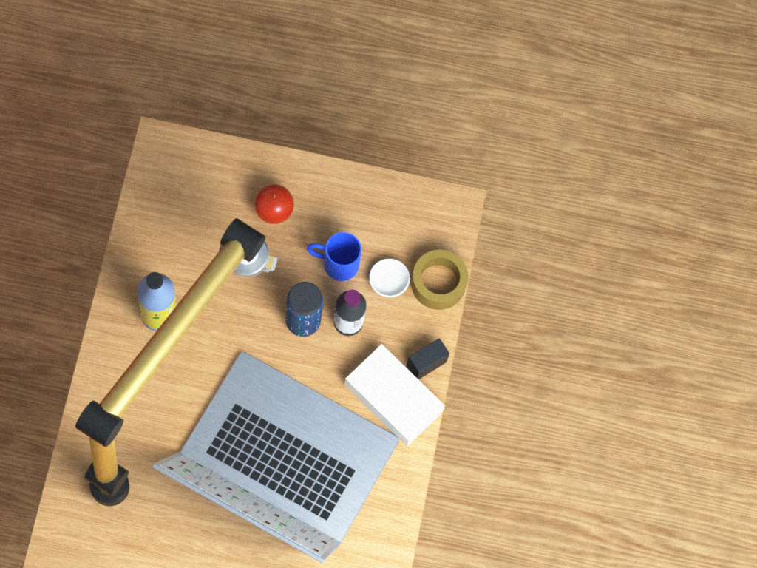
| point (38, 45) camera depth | 16 feet. |
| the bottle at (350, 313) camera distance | 13 feet. |
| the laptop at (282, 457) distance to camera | 13 feet. |
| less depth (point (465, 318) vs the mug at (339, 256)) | The mug at (339, 256). |
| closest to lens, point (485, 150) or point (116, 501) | Point (116, 501). |
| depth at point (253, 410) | 13 feet. |
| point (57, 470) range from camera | 13 feet. |
